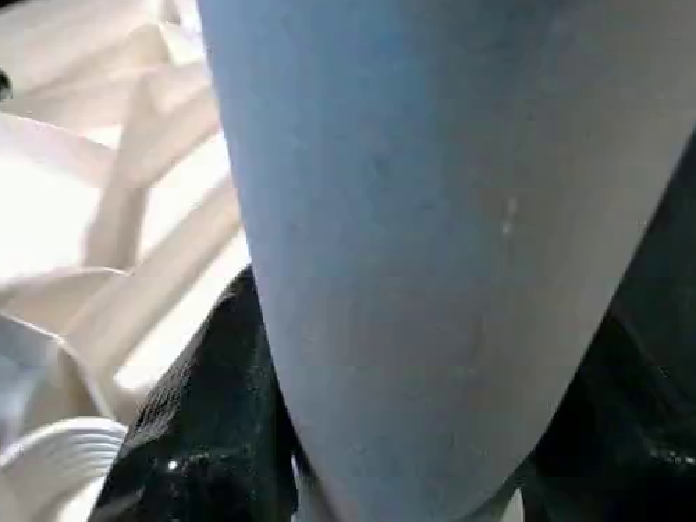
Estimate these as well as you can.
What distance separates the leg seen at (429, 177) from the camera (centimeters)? 4.4 cm
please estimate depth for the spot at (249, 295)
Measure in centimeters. 8.3 cm
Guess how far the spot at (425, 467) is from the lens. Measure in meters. 0.071 m
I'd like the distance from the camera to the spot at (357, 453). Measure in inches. 2.8 in
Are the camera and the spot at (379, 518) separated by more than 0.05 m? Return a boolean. true
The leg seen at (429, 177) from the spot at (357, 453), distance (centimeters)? 4.2 cm
